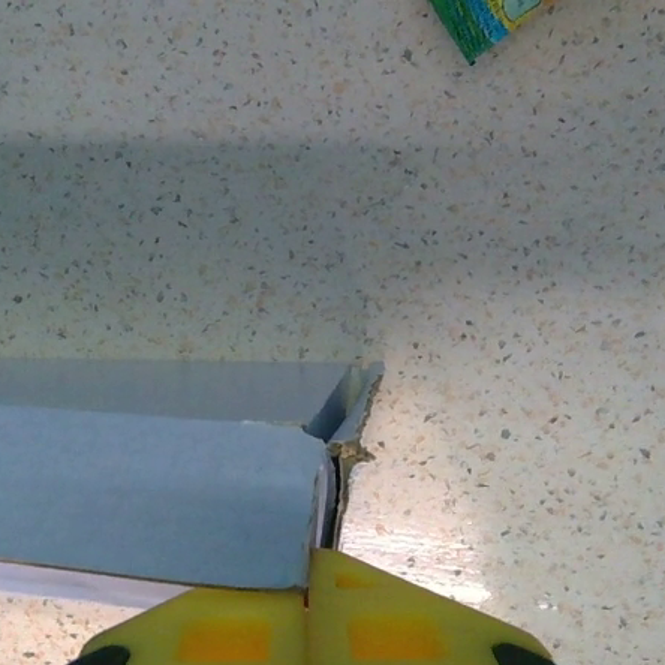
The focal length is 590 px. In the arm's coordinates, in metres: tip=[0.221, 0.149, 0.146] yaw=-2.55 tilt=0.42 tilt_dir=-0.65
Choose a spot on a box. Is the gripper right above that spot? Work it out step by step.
Box: pixel (60, 480)
Spot straight below the gripper: (357, 431)
Offset right in the image ≈ -0.039 m
Offset up in the image ≈ 0.018 m (as if seen from straight overhead; perspective puts the point's pixel below the landing spot)
Image right, in the arm's axes = (cos(yaw), sin(yaw)) = (cos(-2.55), sin(-2.55)) = (-0.830, -0.558)
Image up, in the arm's axes = (-sin(yaw), cos(yaw)) = (0.558, -0.830)
Move = offset right × image right + offset up × image up = -0.039 × (-0.830, -0.558) + 0.018 × (0.558, -0.830) = (0.042, 0.007) m
New position = tip + move = (0.221, 0.149) + (0.042, 0.007) = (0.263, 0.156) m
Distance to move = √(0.042² + 0.007²) = 0.043 m
Lined up (within 0.02 m)? 0.043 ≥ 0.02, so no
